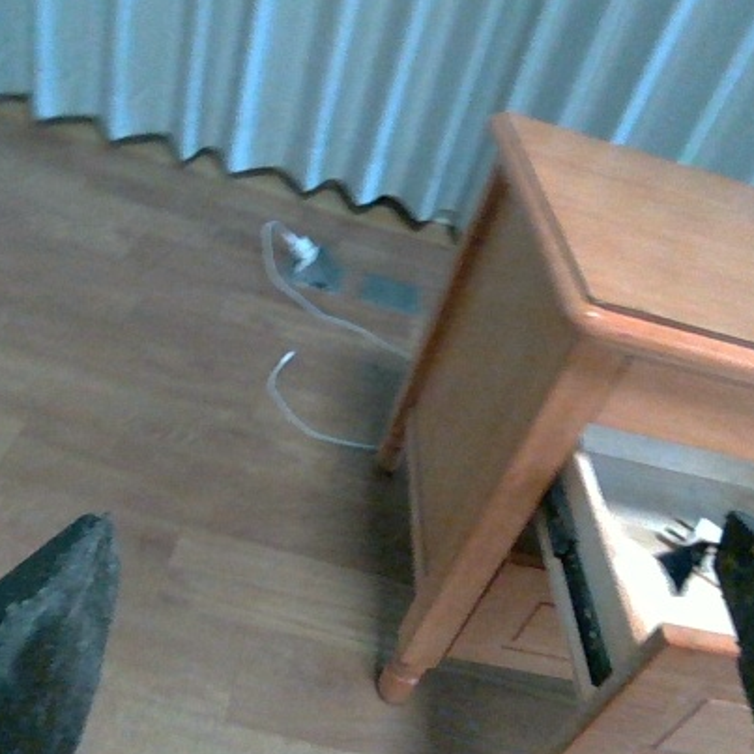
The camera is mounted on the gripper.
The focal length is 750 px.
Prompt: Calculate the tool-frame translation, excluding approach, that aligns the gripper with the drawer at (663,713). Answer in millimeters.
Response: Right by 182 millimeters, down by 303 millimeters.

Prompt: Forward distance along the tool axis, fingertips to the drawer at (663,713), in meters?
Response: 0.201 meters.

